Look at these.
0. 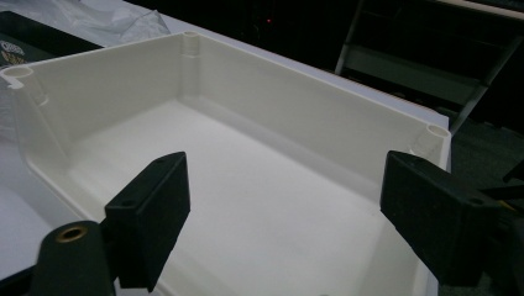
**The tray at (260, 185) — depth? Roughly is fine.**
Approx. 25 cm

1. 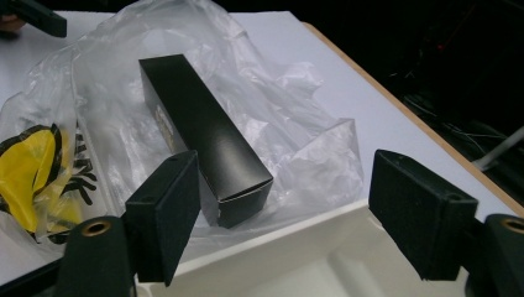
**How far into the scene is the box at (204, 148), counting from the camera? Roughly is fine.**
Approx. 21 cm

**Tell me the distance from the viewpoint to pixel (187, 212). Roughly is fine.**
Approx. 8 cm

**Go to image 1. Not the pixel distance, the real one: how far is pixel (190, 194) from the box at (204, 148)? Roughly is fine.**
Approx. 13 cm

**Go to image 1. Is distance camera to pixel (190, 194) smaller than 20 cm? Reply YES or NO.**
YES

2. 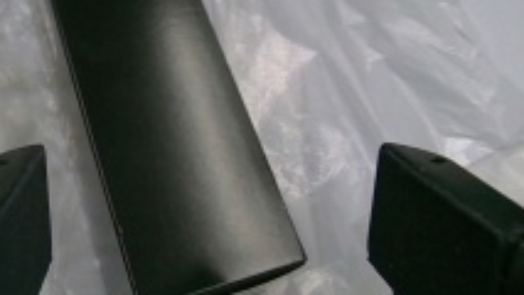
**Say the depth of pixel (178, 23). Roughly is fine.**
Approx. 16 cm

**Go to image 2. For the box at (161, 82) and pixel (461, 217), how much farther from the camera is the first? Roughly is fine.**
Approx. 7 cm

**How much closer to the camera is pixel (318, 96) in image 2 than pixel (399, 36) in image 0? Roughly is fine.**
149 cm

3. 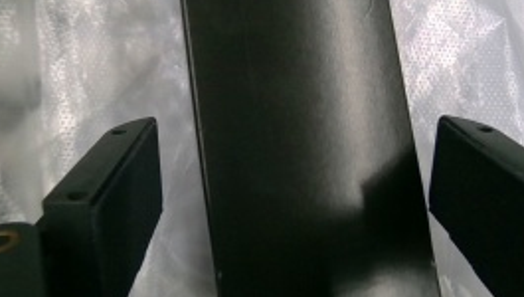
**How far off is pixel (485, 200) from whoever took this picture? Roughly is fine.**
Approx. 8 cm

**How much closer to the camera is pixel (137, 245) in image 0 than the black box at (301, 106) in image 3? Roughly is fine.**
3 cm

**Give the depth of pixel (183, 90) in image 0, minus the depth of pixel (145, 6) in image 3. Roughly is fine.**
21 cm

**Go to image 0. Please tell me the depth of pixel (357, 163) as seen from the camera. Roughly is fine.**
Approx. 27 cm

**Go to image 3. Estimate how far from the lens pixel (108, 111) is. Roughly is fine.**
Approx. 13 cm

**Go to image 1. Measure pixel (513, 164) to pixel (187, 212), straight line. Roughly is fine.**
Approx. 219 cm

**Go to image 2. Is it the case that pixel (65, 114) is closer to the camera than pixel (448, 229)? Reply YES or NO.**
NO

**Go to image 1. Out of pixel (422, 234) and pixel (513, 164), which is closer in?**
Pixel (422, 234)

